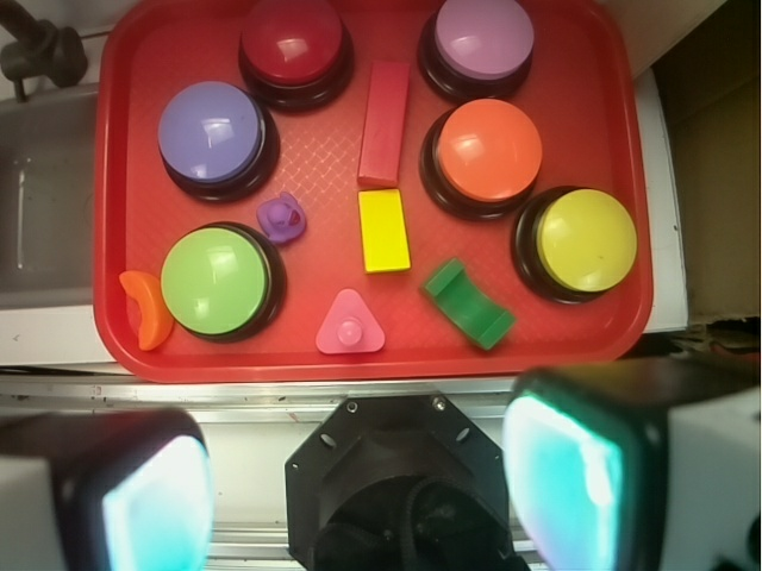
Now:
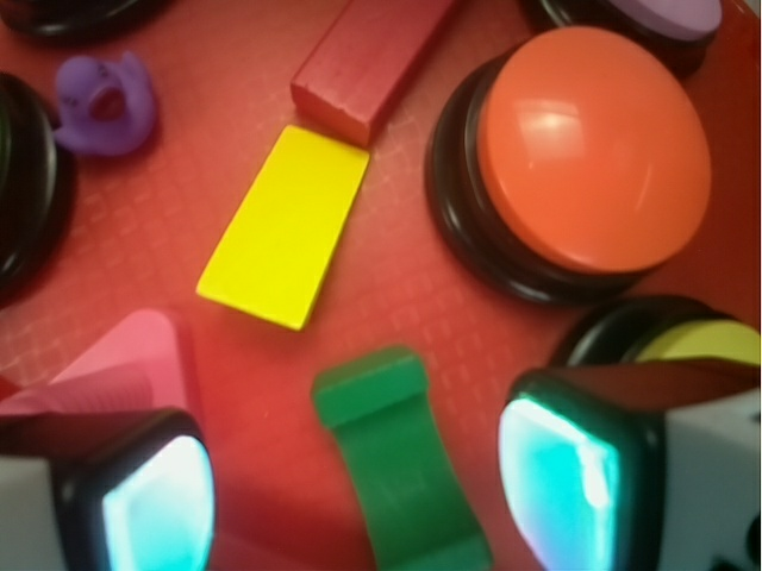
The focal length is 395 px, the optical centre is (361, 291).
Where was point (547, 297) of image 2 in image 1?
[497, 215]
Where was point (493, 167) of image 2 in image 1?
[452, 178]
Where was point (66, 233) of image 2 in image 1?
[288, 278]
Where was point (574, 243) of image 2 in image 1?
[493, 192]
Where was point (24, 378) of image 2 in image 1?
[299, 345]
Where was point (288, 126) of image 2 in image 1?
[360, 192]
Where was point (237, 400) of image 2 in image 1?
[391, 312]
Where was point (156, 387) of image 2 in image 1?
[362, 318]
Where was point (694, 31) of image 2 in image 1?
[514, 69]
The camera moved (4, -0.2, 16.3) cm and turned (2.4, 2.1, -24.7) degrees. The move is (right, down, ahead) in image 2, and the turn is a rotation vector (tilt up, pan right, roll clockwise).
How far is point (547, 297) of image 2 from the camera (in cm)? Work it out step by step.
In image 1: (497, 215)
Lens distortion: small
Corrected for the turn = (497, 215) rotated by (-2.4, -2.1, 24.7) degrees = (496, 292)
Parallax in x = 496 - 547 = -51 px
Pixels from centre = 496 - 361 = 135 px
Depth = (focal length * move right - pixels from centre * move ahead) / parallax = (395 * 4 - 135 * 16.3) / (-51) = (1580 - 2200.5) / (-51) = -620.5 / (-51) = 12.2 cm
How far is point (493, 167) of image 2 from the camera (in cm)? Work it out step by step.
In image 1: (452, 178)
Lens distortion: small
Corrected for the turn = (452, 178) rotated by (-2.4, -2.1, 24.7) degrees = (471, 240)
Parallax in y = 240 - 167 = 73 px
Pixels from centre = 240 - 291 = -51 px
Depth = (focal length * move down - pixels from centre * move ahead) / parallax = (395 * (-0.2) - (-51) * 16.3) / 73 = (-79 - (-831.3)) / 73 = 752.3 / 73 = 10.3 cm
